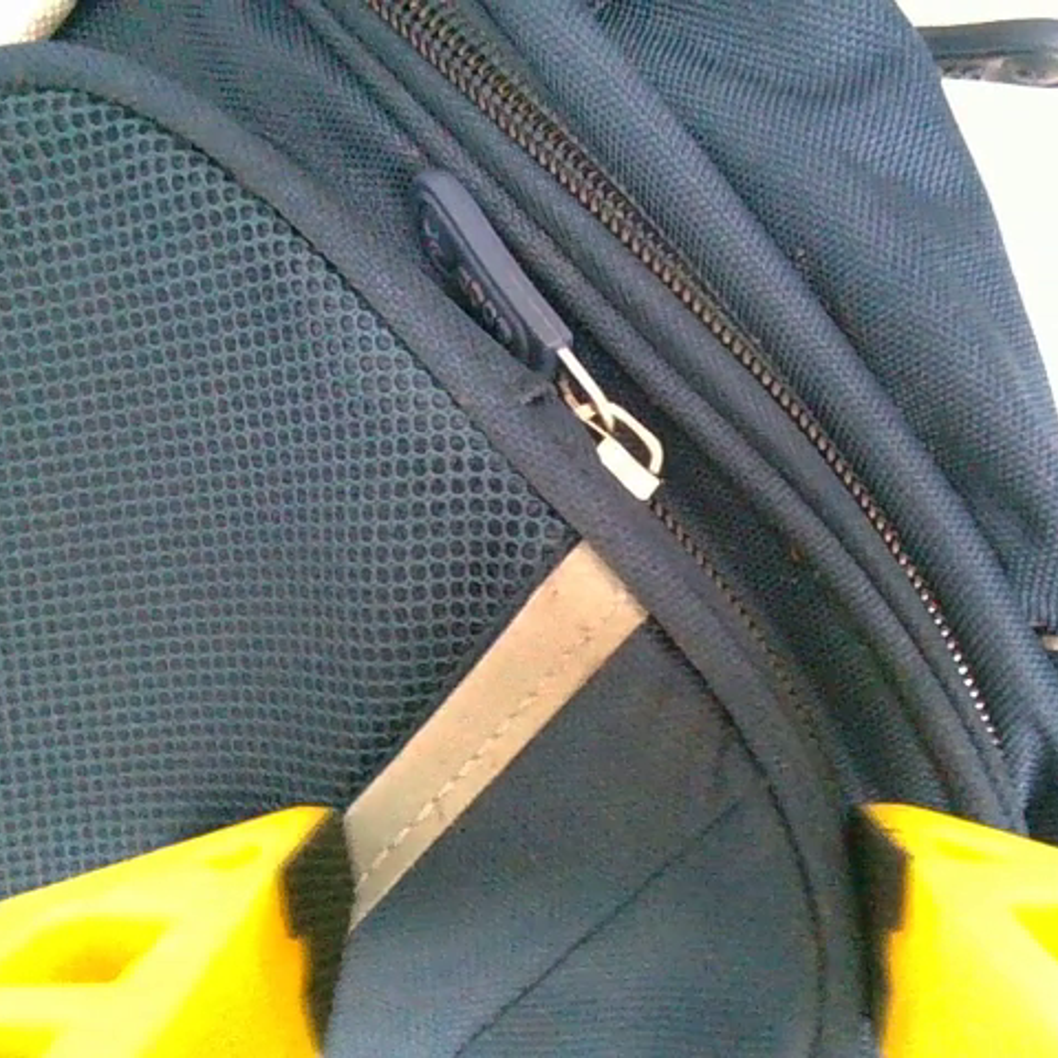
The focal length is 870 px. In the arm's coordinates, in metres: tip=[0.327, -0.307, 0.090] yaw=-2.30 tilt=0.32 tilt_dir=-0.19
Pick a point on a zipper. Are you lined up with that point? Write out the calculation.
Zipper: at (435, 31)
Spot straight below the gripper: (595, 850)
Offset right in the image ≈ -0.019 m
Offset up in the image ≈ 0.089 m
Image right, in the arm's axes = (cos(yaw), sin(yaw)) = (cos(-2.30), sin(-2.30)) = (-0.666, -0.746)
Image up, in the arm's axes = (-sin(yaw), cos(yaw)) = (0.746, -0.666)
Move = offset right × image right + offset up × image up = -0.019 × (-0.666, -0.746) + 0.089 × (0.746, -0.666) = (0.079, -0.045) m
Target = tip + move = (0.327, -0.307) + (0.079, -0.045) = (0.406, -0.352) m
Length of the move = √(0.079² + (-0.045)²) = 0.091 m
Lined up (within 0.02 m)? 0.091 ≥ 0.02, so no
